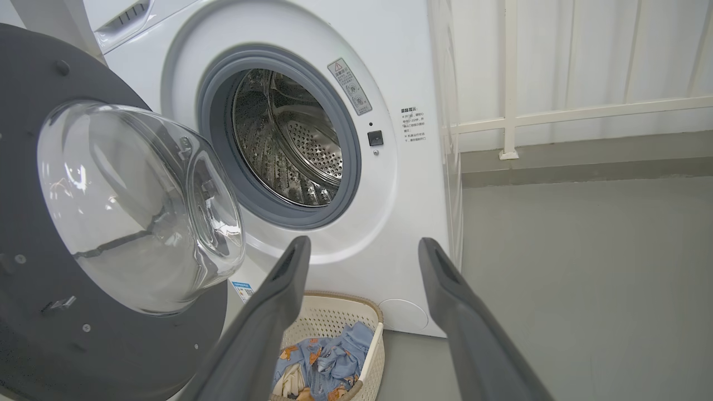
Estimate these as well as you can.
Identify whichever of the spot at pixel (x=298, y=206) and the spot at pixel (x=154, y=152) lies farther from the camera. The spot at pixel (x=298, y=206).
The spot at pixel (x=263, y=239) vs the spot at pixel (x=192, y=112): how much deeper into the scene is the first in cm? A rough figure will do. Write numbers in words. Eleven centimetres.
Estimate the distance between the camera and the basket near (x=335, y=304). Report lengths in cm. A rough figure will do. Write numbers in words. Sixty centimetres.
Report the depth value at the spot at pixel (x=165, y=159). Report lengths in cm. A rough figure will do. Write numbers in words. Thirty-four centimetres.
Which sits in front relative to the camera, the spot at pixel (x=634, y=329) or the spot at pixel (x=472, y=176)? The spot at pixel (x=634, y=329).
